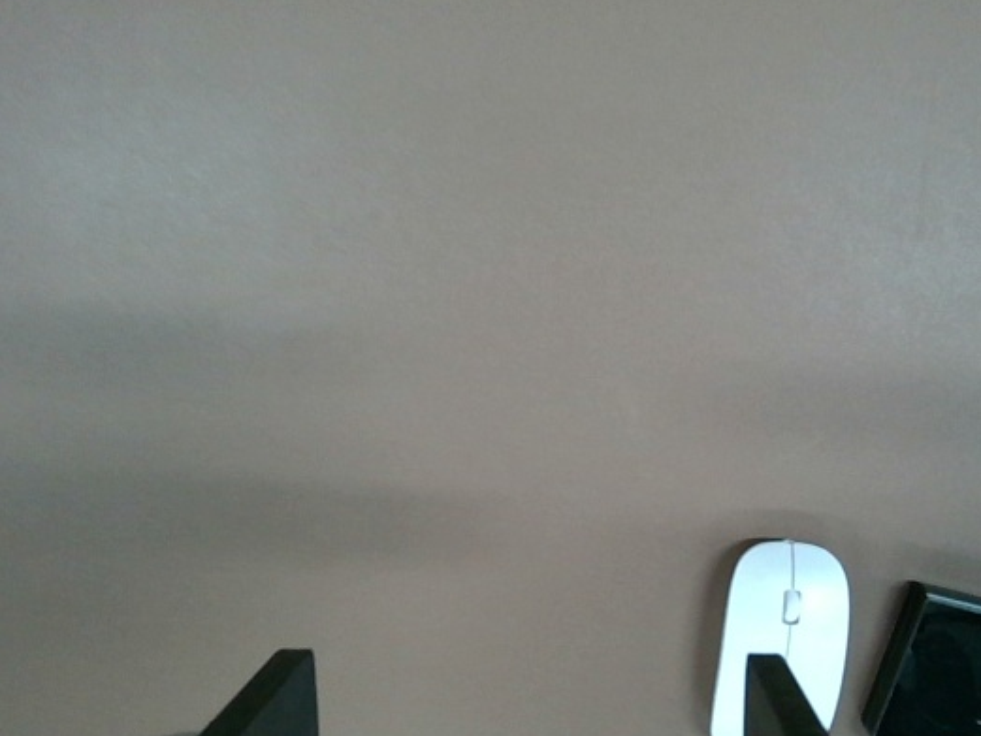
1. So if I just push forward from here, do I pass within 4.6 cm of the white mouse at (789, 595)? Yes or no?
no
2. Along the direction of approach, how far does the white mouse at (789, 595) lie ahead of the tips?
roughly 6 in
